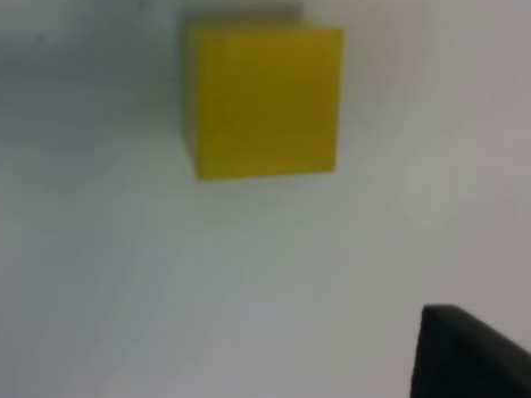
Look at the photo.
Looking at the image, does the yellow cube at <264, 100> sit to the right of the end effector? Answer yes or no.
Yes
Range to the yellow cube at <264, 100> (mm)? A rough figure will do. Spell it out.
One hundred eighty-seven millimetres
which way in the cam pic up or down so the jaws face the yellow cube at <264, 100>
Up
